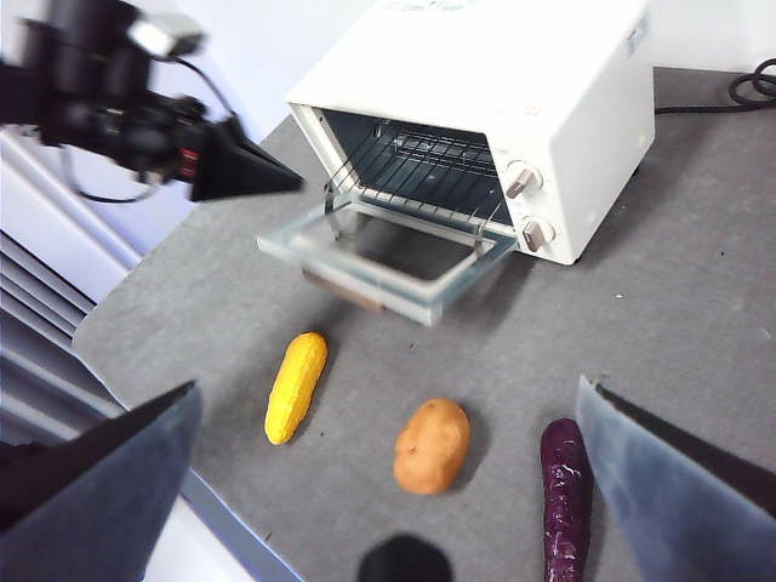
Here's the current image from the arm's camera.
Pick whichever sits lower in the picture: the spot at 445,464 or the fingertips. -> the spot at 445,464
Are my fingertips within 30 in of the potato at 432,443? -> yes
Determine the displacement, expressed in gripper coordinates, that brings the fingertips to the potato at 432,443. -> right: 1.3 in, then down: 9.3 in, then forward: 11.6 in
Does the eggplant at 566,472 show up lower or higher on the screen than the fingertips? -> lower
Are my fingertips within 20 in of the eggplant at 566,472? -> yes
